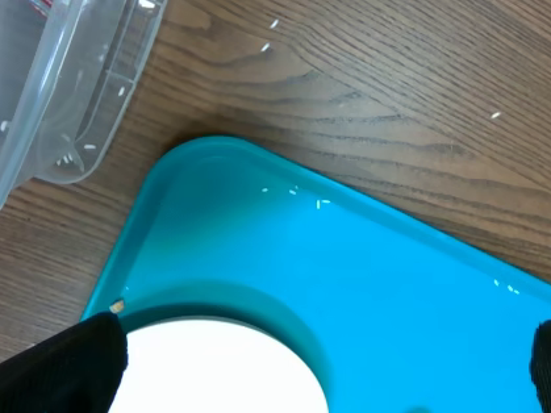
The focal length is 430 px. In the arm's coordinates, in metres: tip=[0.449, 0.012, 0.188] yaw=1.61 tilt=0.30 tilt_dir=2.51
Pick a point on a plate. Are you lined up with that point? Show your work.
Plate: at (225, 375)
Going straight down, the gripper lands at: (274, 175)
Error right in the picture ≈ -0.036 m
Error up in the picture ≈ -0.139 m
Picture right, in the arm's axes = (cos(yaw), sin(yaw)) = (cos(1.61), sin(1.61)) = (-0.039, 0.999)
Picture up, in the arm's axes = (-sin(yaw), cos(yaw)) = (-0.999, -0.039)
Move = error right × picture right + error up × picture up = -0.036 × (-0.039, 0.999) + (-0.139) × (-0.999, -0.039) = (0.140, -0.031) m
Goal = tip + move = (0.449, 0.012) + (0.140, -0.031) = (0.589, -0.019) m
Distance to move = √(0.140² + (-0.031)²) = 0.143 m
Lined up (within 0.02 m)? 0.143 ≥ 0.02, so no
